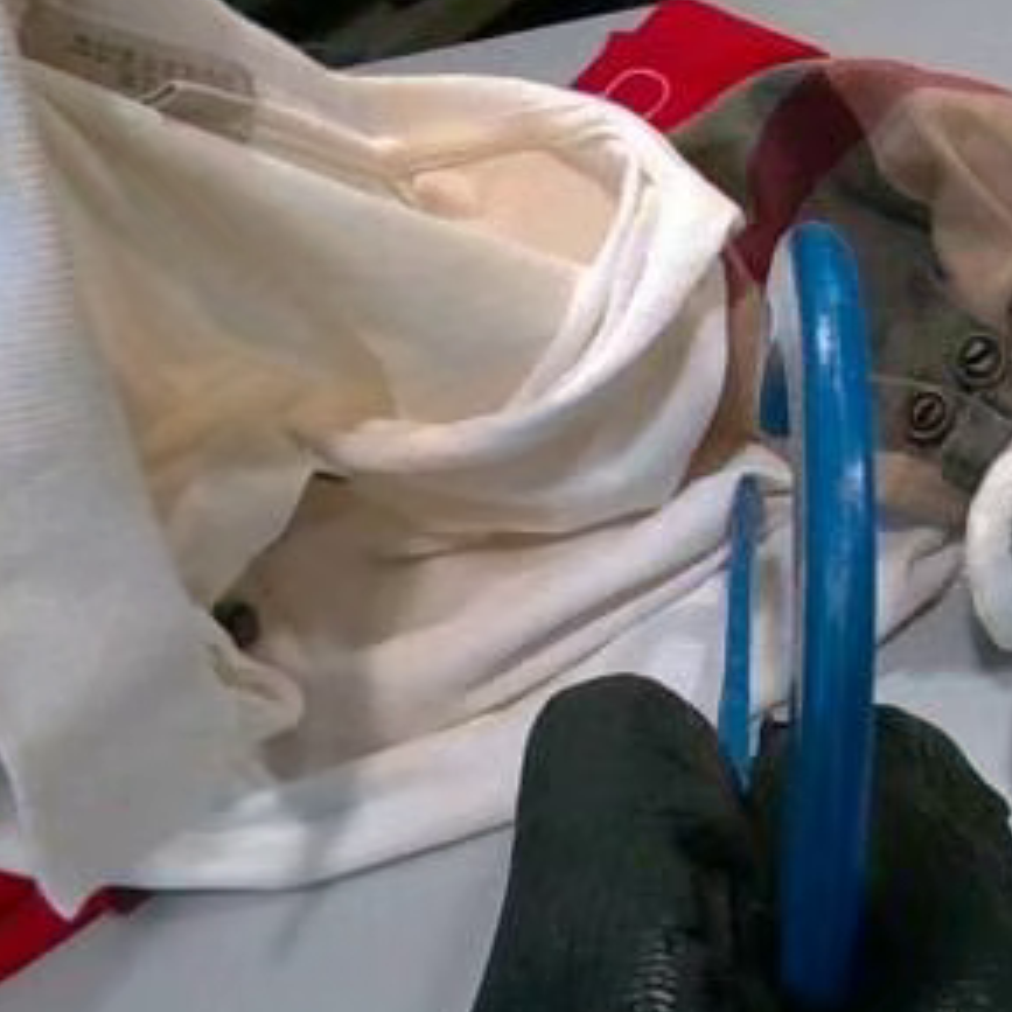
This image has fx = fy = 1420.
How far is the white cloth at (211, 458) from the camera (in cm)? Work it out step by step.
Real size ≈ 15.5 cm
Endpoints: (60, 900), (342, 75)
Apparent size = √((342 - 60)² + (900 - 75)²) = 872 px
Distance from the camera = focal length × real size / apparent size = 1420 × 15.5 / 872 = 25.2 cm
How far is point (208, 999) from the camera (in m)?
0.284
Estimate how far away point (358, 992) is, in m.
0.270
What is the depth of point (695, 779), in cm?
7.5
